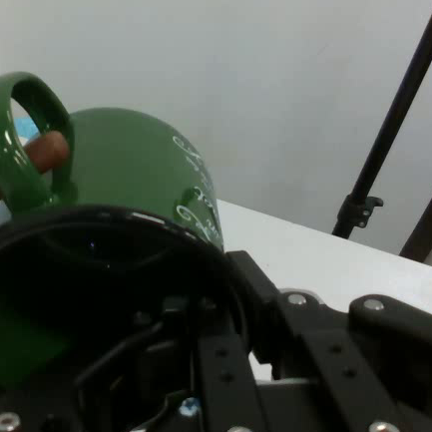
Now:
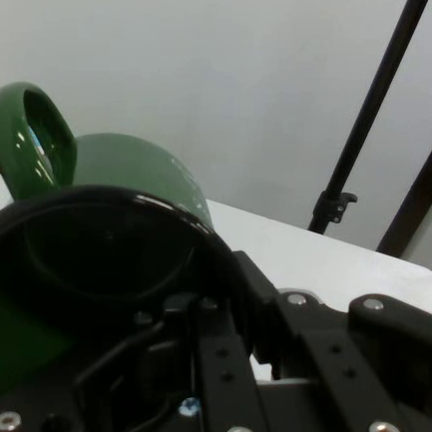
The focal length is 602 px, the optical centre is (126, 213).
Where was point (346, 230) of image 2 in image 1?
[369, 235]
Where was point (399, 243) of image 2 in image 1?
[423, 248]
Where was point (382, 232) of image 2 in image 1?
[406, 237]
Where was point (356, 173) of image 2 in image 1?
[382, 176]
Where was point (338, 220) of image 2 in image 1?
[364, 225]
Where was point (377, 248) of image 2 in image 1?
[400, 253]
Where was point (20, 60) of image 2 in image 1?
[37, 61]
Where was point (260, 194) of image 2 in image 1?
[280, 197]
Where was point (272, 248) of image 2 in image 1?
[299, 254]
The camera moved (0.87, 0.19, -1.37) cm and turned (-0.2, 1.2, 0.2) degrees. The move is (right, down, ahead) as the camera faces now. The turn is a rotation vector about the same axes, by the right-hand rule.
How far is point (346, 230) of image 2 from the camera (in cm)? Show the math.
Same point in image 1: (369, 235)
Lens distortion: small
Without the rotation = (369, 235) rotated by (0.2, -1.2, -0.2) degrees = (355, 232)
Shift in x = 355 - 346 = 9 px, too small to triangulate
Depth ≈ 109.1 cm
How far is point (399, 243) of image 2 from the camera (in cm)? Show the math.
Same point in image 1: (423, 248)
Lens distortion: small
Without the rotation = (423, 248) rotated by (0.2, -1.2, -0.2) degrees = (408, 245)
Shift in x = 408 - 399 = 9 px, too small to triangulate
Depth ≈ 110.7 cm
